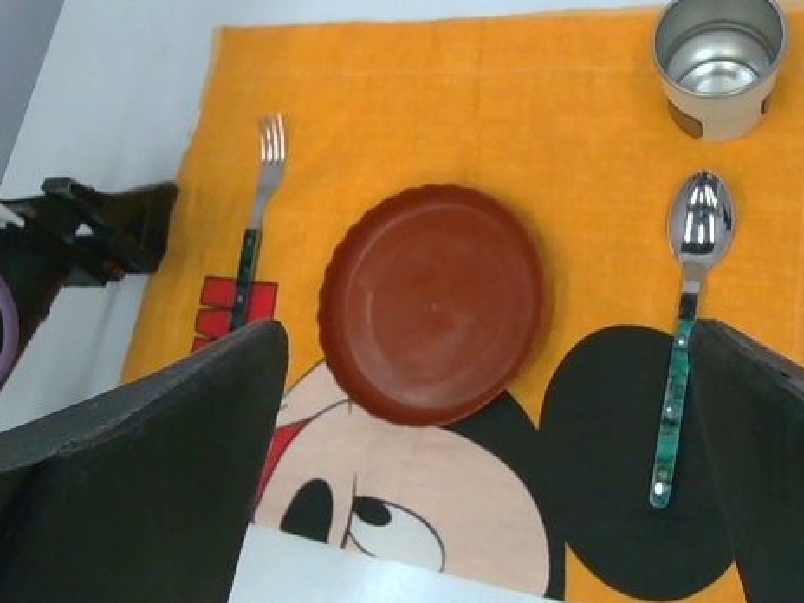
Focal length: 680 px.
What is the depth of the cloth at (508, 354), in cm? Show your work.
Actual size ≈ 41.5 cm
Edges: (459, 573), (587, 12)
Size in the image = √((587 - 459)² + (573 - 12)²) = 575 px
Distance = focal length · actual size / size in the image = 680 · 41.5 / 575 = 49.1 cm
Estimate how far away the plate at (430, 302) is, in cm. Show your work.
Actual size ≈ 17.4 cm
Edges: (432, 186), (432, 423)
Size in the image = 423 - 186 = 237 px
Distance = focal length · actual size / size in the image = 680 · 17.4 / 237 = 49.9 cm
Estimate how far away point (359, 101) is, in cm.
57.0
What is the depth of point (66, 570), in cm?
7.4
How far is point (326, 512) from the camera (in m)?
0.479
